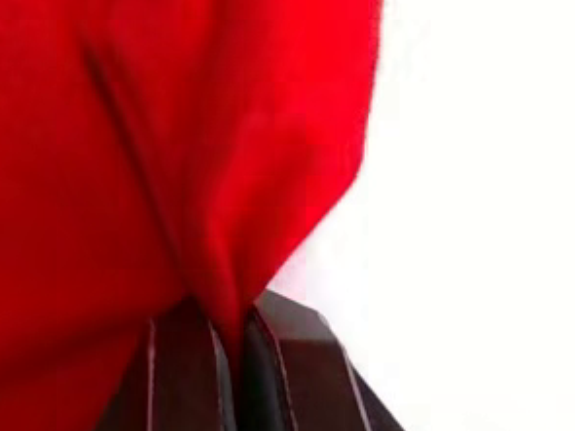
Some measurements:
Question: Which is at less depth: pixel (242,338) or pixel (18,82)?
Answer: Pixel (242,338)

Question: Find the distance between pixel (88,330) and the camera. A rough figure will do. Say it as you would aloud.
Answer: Ten centimetres

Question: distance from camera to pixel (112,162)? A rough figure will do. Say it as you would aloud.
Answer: Ten centimetres

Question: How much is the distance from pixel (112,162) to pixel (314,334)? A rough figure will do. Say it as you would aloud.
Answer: Four centimetres

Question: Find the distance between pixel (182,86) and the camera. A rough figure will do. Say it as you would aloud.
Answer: Nine centimetres

